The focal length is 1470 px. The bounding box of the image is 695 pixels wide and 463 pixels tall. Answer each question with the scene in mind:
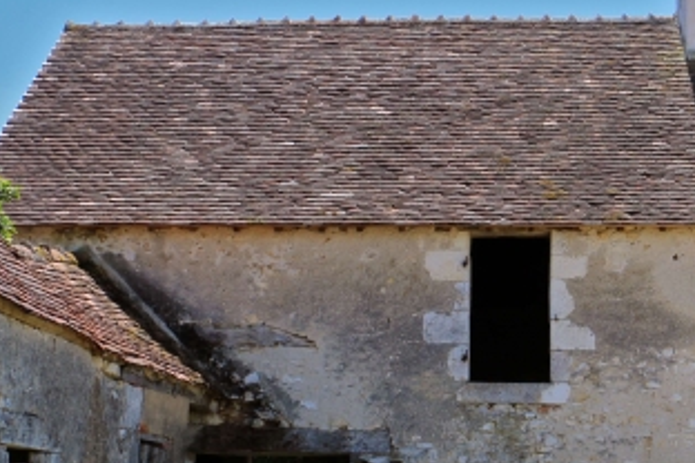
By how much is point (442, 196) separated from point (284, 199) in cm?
139

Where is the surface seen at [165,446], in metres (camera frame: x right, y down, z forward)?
(-1.40, 1.67, 11.55)

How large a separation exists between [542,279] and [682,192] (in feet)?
10.8

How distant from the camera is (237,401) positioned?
12652mm

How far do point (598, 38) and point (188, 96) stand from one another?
4.26m

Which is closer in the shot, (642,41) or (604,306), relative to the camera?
(604,306)

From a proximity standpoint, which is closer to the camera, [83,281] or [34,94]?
[83,281]

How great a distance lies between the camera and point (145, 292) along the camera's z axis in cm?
1307

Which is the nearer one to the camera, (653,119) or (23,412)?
(23,412)

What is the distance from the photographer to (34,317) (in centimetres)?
856

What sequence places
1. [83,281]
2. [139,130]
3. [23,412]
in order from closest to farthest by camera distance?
[23,412]
[83,281]
[139,130]

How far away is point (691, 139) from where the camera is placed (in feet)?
44.3

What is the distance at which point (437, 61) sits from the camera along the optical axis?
15.1 metres

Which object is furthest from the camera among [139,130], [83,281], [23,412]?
[139,130]

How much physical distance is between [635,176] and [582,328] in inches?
59.9

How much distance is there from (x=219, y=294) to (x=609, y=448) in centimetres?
364

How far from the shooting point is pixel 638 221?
12.4m

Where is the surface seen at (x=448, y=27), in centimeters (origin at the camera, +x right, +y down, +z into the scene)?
(109, -219, 1574)

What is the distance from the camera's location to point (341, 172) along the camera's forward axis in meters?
13.4

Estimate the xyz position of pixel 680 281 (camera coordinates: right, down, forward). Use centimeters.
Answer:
(287, 43, 1247)

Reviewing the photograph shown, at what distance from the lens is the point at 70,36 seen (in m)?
16.0

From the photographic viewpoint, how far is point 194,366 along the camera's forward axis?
12509 mm

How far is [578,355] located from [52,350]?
498 cm
